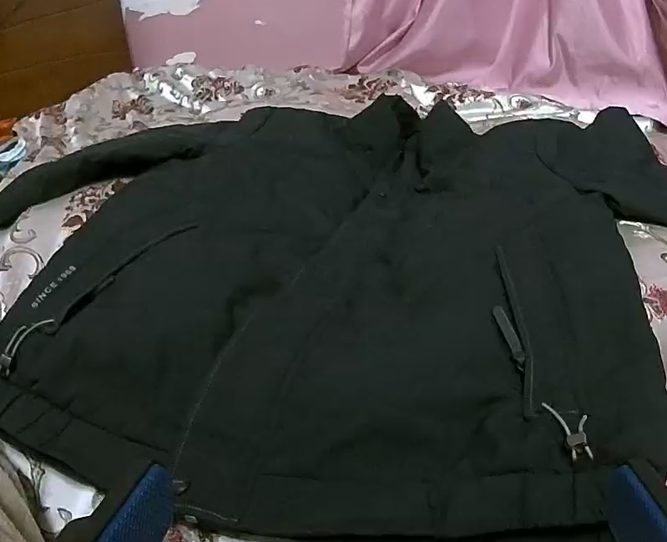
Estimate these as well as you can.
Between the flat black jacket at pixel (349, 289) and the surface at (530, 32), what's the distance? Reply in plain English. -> 48.1 inches
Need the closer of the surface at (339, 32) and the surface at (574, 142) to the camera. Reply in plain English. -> It's the surface at (574, 142).
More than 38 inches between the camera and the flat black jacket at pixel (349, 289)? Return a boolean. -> False
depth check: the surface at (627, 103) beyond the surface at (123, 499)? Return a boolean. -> True
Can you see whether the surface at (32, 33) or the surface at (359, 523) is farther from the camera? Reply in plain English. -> The surface at (32, 33) lies farther out.
